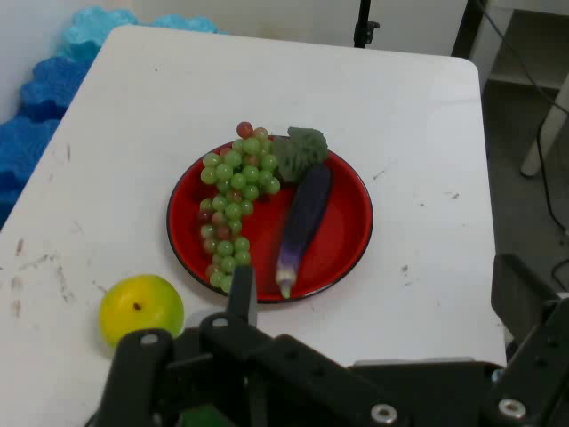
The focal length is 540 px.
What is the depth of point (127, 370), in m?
0.116
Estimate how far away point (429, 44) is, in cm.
135.5
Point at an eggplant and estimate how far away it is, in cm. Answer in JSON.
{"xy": [313, 191], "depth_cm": 64.9}
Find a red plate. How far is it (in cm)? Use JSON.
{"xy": [339, 245], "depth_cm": 64.2}
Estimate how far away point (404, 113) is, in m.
0.808
